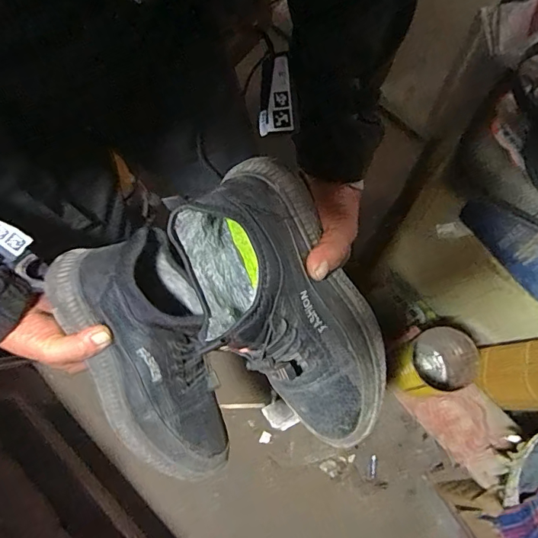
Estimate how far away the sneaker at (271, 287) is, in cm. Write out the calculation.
Edge pixels: (211, 190), (350, 447)
Real size across the view ≈ 26.1 cm
Apparent size = √((350 − 211)² + (447 − 190)²) = 292 px
Focal length ≈ 450 px
Depth = focal length × real size / apparent size = 450 × 26.1 / 292 = 40.2 cm
